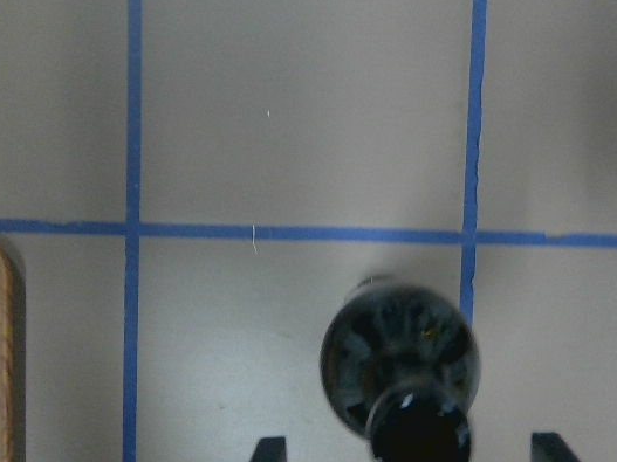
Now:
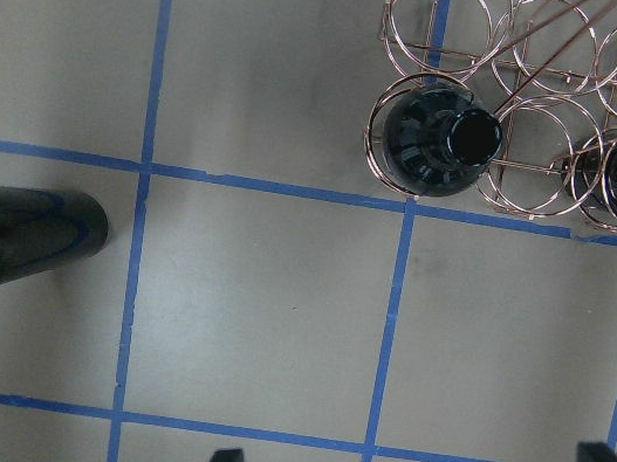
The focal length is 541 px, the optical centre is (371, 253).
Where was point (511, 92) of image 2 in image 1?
out of view
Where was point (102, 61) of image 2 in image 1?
[406, 113]
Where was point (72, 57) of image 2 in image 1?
[368, 114]
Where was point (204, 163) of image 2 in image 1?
[541, 222]
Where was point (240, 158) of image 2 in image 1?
[586, 210]
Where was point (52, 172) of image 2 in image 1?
[353, 258]
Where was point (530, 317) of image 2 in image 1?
out of view
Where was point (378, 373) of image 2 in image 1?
out of view
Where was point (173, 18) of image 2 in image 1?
[490, 49]
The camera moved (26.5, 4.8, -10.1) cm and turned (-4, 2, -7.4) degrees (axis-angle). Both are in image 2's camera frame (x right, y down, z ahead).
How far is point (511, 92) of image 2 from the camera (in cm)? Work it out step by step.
In image 1: out of view, so can't triangulate
Depth ≈ 47.8 cm
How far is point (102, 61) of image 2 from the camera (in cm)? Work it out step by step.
In image 1: (406, 113)
Lens distortion: small
Corrected for the turn = (406, 113) rotated by (4, -2, 7.4) degrees = (408, 77)
Parallax in x = 408 - 102 = 306 px
Pixels from centre = 408 - 371 = 37 px
Depth = (focal length * move right - pixels from centre * move ahead) / parallax = (541 * 26.5 - 37 * (-10.1)) / 306 = (14336.5 - (-373.7)) / 306 = 14710.2 / 306 = 48.1 cm
